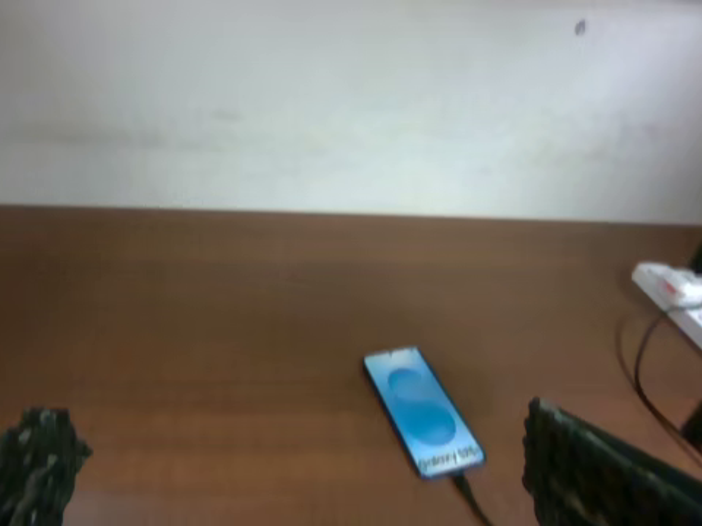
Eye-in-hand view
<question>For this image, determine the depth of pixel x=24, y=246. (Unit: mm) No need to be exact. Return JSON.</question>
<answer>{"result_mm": 662}</answer>
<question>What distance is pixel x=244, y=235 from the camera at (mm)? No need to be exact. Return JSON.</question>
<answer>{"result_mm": 763}</answer>
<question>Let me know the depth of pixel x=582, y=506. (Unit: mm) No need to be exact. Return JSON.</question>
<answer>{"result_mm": 85}</answer>
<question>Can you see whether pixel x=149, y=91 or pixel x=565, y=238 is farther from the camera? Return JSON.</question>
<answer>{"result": "pixel x=565, y=238"}</answer>
